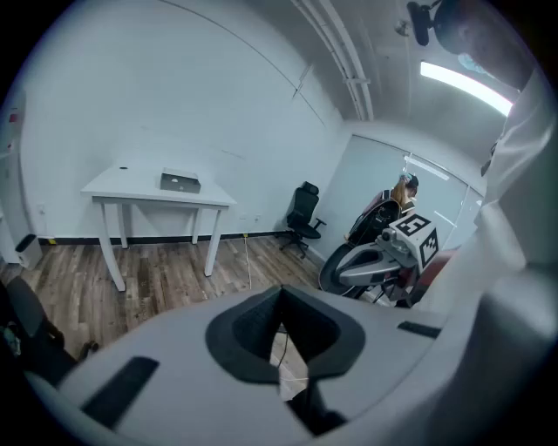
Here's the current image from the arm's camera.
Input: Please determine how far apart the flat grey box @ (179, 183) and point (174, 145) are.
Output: about 54.1 centimetres
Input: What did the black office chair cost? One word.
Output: Unknown
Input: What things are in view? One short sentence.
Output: A white table with a grey box on it, a black office chair, a person, a gripper with a black-and-white marker, and a wooden-look floor are in view.
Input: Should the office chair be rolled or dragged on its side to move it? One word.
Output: Rolled
